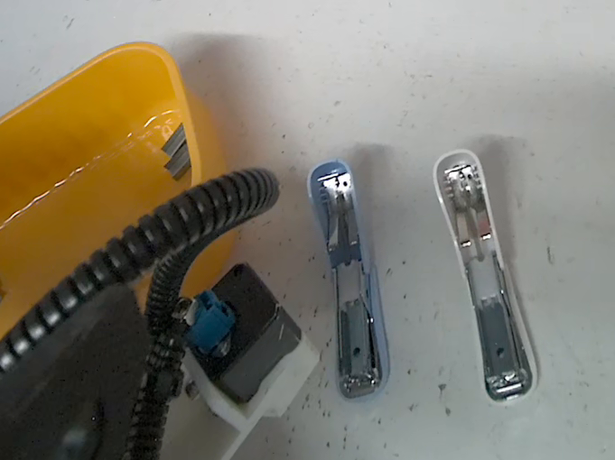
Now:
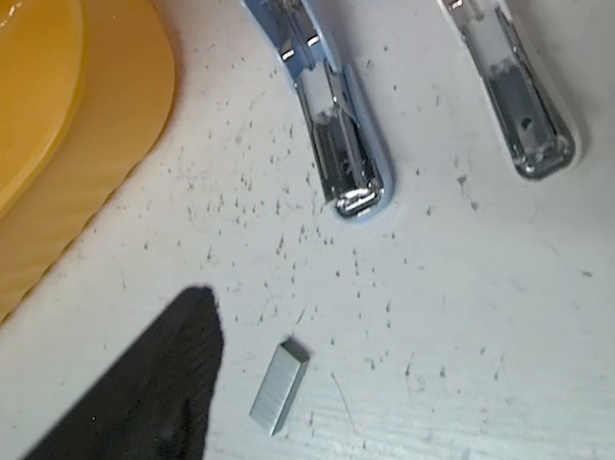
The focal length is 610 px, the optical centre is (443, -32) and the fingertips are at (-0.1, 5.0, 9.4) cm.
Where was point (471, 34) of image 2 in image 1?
[472, 270]
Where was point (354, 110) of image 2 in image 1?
[371, 307]
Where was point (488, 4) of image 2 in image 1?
[488, 249]
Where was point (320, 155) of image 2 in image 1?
[337, 338]
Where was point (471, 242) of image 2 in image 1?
[440, 441]
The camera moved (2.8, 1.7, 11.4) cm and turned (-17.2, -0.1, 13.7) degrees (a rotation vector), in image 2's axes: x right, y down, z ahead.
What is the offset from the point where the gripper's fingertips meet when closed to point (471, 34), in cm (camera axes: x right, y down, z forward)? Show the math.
In image 1: (472, 270)
Lens distortion: small, but non-square pixels can throw off triangulation
Estimated depth: about 23.0 cm
Right of the camera: about 1.1 cm
Down from the camera: about 2.3 cm
Offset = (right, down, depth) - fingertips = (1.1, 2.3, 23.0) - (-0.1, 5.0, 9.4) = (1.2, -2.7, 13.6) cm
Between the fingers? no
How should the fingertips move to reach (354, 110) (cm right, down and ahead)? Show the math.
In image 1: (371, 307)
Lens distortion: small, but non-square pixels can throw off triangulation
Estimated depth: about 24.7 cm
Right of the camera: about -3.6 cm
Down from the camera: about 5.4 cm
Offset = (right, down, depth) - fingertips = (-3.6, 5.4, 24.7) - (-0.1, 5.0, 9.4) = (-3.5, 0.4, 15.3) cm
Between the fingers? no
